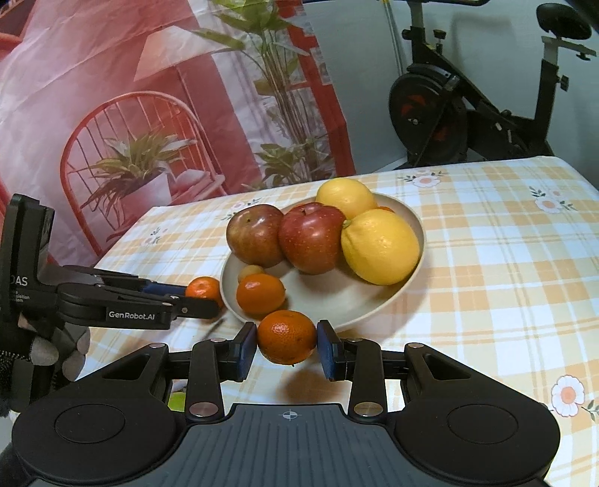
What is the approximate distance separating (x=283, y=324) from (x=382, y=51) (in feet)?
5.177

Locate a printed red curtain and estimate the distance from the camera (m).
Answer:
(149,112), 0.575 m

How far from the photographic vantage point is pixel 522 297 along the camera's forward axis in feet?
0.520

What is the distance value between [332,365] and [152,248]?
43.8 cm

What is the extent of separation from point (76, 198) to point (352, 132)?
123.5cm

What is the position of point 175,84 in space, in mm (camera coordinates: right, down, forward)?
(-292, -463, 580)

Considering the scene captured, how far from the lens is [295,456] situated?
4.3 cm

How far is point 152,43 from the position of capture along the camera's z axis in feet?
1.600

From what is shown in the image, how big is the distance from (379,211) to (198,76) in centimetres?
68.6

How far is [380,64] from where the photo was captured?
1.137 metres

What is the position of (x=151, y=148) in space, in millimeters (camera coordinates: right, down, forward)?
(-351, -293, 621)

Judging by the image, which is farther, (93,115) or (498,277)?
(93,115)

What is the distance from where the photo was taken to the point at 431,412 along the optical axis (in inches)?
1.96

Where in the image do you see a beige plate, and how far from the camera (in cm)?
[359,304], 21.6 cm

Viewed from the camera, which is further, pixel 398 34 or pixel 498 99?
pixel 398 34

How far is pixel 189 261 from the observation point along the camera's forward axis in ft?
1.211

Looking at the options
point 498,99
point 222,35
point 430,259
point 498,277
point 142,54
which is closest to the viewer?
point 498,277

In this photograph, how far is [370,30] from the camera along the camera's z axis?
1022mm

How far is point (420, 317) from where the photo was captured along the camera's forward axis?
7.46 inches
